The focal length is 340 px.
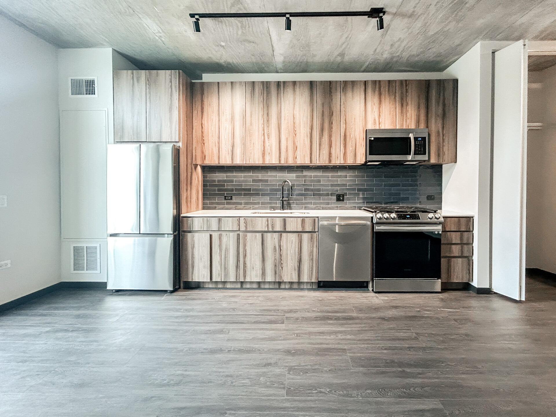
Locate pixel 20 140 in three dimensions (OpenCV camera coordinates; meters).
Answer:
(-2.59, -0.69, 3.46)

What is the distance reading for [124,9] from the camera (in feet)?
9.95

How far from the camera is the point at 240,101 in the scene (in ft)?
14.1

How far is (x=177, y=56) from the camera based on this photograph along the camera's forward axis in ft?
13.5

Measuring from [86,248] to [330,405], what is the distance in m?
3.42

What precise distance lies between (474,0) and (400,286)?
283 cm

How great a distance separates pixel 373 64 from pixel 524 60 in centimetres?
158

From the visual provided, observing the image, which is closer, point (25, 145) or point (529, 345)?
point (529, 345)

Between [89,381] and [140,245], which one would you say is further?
[140,245]

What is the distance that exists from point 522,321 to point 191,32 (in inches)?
162

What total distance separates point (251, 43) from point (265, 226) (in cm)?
201

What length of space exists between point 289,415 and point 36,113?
12.6 feet

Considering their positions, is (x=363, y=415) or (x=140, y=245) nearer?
(x=363, y=415)

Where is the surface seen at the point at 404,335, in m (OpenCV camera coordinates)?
(1.00, 1.00, 2.71)

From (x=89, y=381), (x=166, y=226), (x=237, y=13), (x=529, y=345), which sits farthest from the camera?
(x=166, y=226)

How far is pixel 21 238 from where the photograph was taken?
3488 millimetres

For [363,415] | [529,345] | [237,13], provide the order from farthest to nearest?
[237,13] → [529,345] → [363,415]

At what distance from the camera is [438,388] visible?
1970 millimetres

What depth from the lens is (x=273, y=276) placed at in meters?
4.04

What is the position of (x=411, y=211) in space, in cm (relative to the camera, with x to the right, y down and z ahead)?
(154, 3, 396)

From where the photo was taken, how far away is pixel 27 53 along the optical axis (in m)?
3.53

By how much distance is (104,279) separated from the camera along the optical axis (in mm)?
4070

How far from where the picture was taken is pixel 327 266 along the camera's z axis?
4012 millimetres
